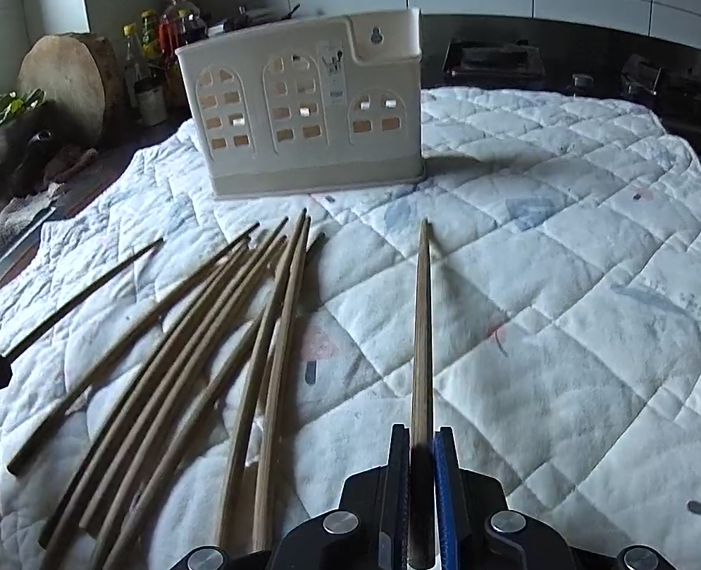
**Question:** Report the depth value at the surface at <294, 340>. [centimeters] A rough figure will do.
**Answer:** Around 22 centimeters.

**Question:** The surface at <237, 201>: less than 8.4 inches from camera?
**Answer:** No.

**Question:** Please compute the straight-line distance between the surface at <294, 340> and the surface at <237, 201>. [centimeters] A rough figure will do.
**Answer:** Around 19 centimeters.

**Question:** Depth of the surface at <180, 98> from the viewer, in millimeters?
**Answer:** Around 854 millimeters.

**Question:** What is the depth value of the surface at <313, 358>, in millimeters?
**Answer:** Around 208 millimeters.

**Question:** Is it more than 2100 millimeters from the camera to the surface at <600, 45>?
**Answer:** No.

